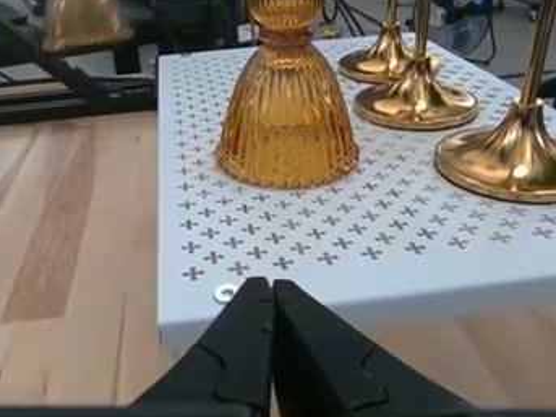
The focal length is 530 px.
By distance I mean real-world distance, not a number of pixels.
what is distance between pixel 487,288 and pixel 278,289
Answer in a sentence. The real-world distance between pixel 487,288 and pixel 278,289 is approximately 10.4 cm.
At what distance from the camera does pixel 514,38 appear? Answer in a sentence. In camera coordinates, pixel 514,38 has a depth of 385.0 cm.
Where along the depth axis is pixel 487,288, counting from the camera? Answer in a sentence. The distance between the lens and pixel 487,288 is 17.7 cm.
Distance of pixel 407,265 from the lens? Answer in a sentence. The range from the camera to pixel 407,265 is 18.5 cm.
Length of the straight line joining pixel 514,38 and pixel 522,119? Tell me briefly. Straight-line distance, pixel 514,38 to pixel 522,119: 409.9 cm.
Looking at this photo, what's the depth of pixel 522,119? Answer in a sentence. From where the picture was taken, pixel 522,119 is about 22.9 cm away.
Is pixel 44,59 more than 100 cm from where the picture was taken? no
